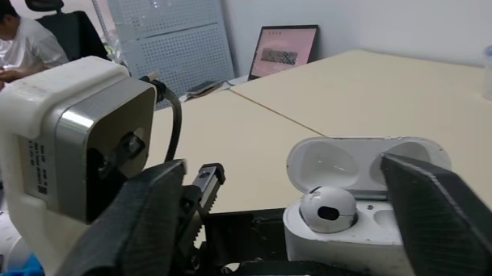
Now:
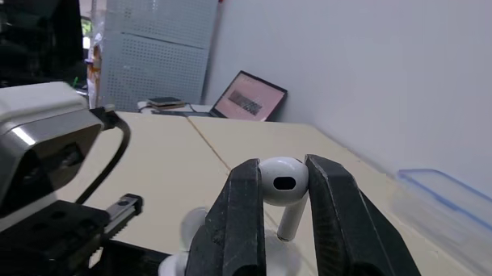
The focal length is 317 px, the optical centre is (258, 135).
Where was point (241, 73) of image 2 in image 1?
[263, 29]
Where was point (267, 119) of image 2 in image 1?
[308, 61]
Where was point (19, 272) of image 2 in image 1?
moved
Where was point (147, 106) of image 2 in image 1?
[188, 98]
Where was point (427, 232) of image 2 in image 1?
out of view
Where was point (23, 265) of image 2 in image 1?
moved
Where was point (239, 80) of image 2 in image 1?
[264, 37]
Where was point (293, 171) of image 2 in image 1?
moved
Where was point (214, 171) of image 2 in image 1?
[276, 125]
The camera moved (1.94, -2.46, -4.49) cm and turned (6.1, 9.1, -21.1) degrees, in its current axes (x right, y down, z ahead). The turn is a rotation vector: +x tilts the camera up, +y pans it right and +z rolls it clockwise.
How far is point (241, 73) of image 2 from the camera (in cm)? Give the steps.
Same point in image 1: (263, 29)
Lens distortion: small
With the camera's turn undone = (263, 29) rotated by (-6.1, -9.1, 21.1) degrees = (245, 64)
Parallax in y = 64 - 73 = -9 px, too small to triangulate
Depth ≈ 125.0 cm
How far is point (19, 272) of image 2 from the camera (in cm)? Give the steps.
Same point in image 1: it moved, so can't triangulate
Depth ≈ 11.9 cm
